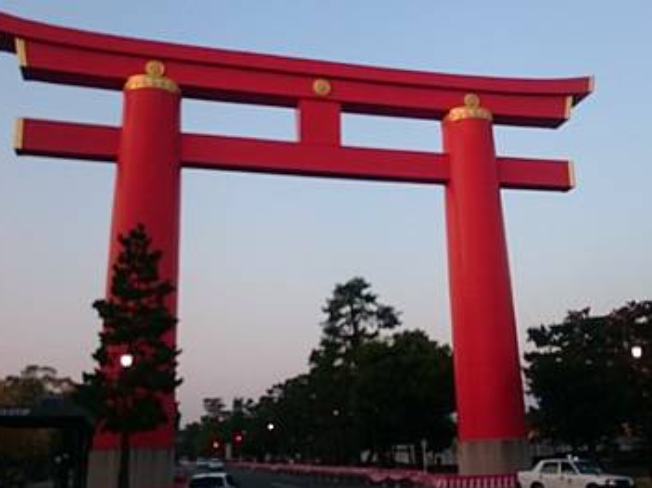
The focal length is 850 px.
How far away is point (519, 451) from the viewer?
115 feet

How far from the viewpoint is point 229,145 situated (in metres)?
33.5

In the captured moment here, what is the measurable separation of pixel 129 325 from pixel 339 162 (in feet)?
34.9

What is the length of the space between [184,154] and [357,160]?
6.79 metres

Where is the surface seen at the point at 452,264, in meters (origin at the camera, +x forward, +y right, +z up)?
(37.15, 5.54, -0.89)

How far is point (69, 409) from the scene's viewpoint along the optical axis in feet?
46.3

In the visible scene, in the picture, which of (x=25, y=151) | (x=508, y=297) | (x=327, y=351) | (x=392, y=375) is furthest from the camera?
(x=327, y=351)

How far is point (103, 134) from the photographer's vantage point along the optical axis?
3271 cm

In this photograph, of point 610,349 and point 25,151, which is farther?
point 610,349

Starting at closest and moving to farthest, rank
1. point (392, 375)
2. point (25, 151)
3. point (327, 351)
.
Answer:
point (25, 151), point (392, 375), point (327, 351)

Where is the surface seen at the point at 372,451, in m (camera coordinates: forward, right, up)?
(62.62, 3.42, -15.21)

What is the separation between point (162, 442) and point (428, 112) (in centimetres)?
1754

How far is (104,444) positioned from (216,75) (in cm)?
1448

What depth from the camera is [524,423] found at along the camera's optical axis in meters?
35.6

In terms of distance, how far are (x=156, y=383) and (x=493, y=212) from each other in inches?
637

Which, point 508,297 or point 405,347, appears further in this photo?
point 405,347

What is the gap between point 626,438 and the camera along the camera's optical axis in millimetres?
64863

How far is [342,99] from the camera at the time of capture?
34.7 meters

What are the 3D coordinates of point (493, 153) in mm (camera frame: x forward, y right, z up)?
(36883, 7316, 3985)

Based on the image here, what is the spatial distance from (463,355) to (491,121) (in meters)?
10.4

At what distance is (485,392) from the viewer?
3499 cm

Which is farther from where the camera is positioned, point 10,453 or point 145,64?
point 10,453

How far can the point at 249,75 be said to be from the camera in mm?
33794
